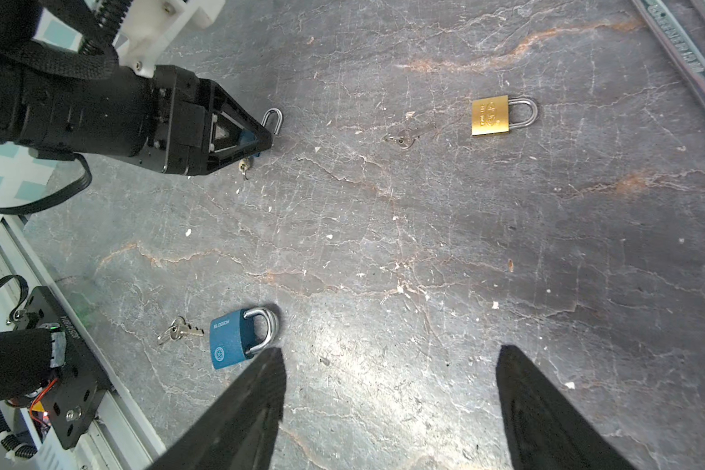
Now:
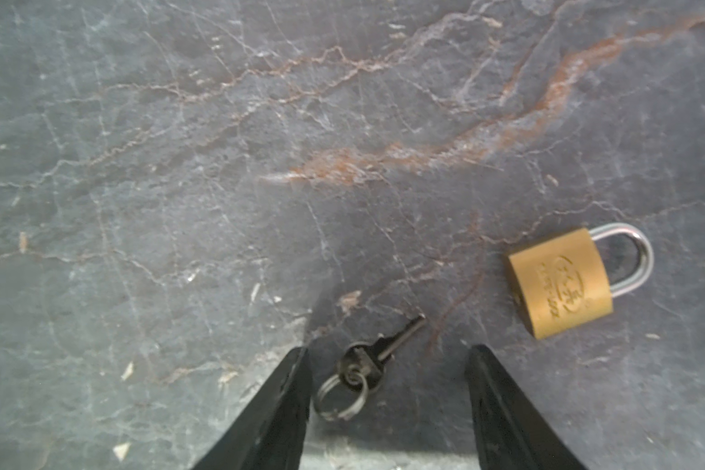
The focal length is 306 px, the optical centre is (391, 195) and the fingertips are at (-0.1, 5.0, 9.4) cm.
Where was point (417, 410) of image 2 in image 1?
[420, 162]
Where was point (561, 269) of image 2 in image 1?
[490, 108]
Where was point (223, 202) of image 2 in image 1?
[379, 71]
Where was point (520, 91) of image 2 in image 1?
[504, 46]
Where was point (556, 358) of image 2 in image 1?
[484, 156]
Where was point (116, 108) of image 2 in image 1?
[357, 36]
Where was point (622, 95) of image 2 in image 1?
[552, 52]
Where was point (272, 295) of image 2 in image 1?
[383, 106]
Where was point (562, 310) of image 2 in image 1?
[485, 124]
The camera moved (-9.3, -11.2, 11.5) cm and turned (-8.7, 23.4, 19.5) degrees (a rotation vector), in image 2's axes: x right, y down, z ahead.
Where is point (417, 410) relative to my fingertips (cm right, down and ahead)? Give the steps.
In image 1: (420, 162)
Lens distortion: small
Corrected for the turn = (420, 162) rotated by (8.7, -23.4, -19.5) degrees = (270, 125)
Disparity in y = 125 - 410 = -285 px
Pixels from centre = 125 - 195 = -70 px
Depth = (focal length * move down - pixels from centre * move ahead) / disparity = (306 * (-11.2) - (-70) * 11.5) / (-285) = (-3427.2 - (-805)) / (-285) = -2622.2 / (-285) = 9.2 cm
Right of the camera: about 0.8 cm
Down from the camera: about 6.1 cm
Offset = (right, down, depth) - fingertips = (0.8, 6.1, 9.2) - (-0.1, 5.0, 9.4) = (0.9, 1.1, -0.2) cm
Between the fingers? yes
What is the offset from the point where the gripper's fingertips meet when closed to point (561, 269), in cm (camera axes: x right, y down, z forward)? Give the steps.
In image 1: (490, 108)
Lens distortion: small
Corrected for the turn = (490, 108) rotated by (8.7, -23.4, -19.5) degrees = (322, 50)
Disparity in x = 322 - 561 = -239 px
Pixels from centre = 322 - 391 = -69 px
Depth = (focal length * move right - pixels from centre * move ahead) / disparity = (306 * (-9.3) - (-69) * 11.5) / (-239) = (-2845.8 - (-793.5)) / (-239) = -2052.3 / (-239) = 8.6 cm
Right of the camera = (x - centre x) * depth / focal length = (561 - 391) * 8.6 / 306 = 4.8 cm
Down from the camera = (y - centre y) * depth / focal length = (269 - 195) * 8.6 / 306 = 2.1 cm
Offset = (right, down, depth) - fingertips = (4.8, 2.1, 8.6) - (-0.1, 5.0, 9.4) = (4.9, -2.9, -0.8) cm
Between the fingers? no
